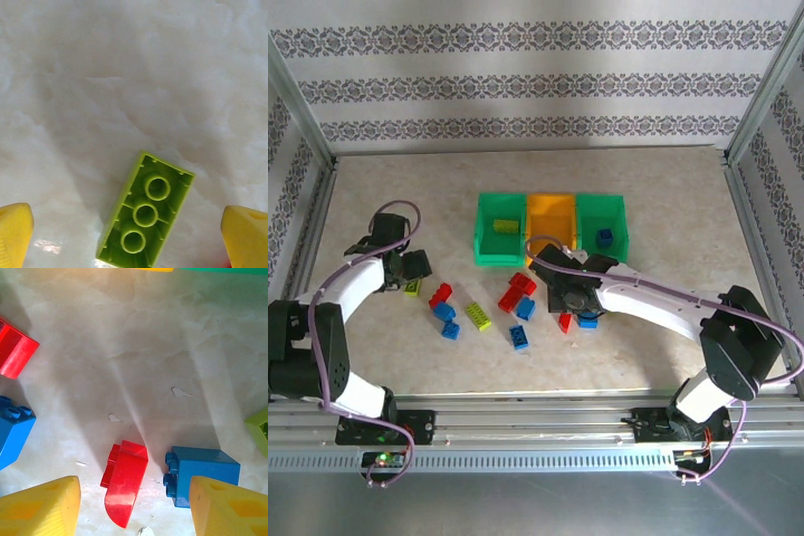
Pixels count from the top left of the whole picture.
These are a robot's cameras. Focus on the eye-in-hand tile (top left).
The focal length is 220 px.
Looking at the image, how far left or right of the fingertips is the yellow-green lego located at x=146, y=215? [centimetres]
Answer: Right 1.1 centimeters.
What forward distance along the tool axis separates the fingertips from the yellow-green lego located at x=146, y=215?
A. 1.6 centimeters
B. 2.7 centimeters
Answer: B
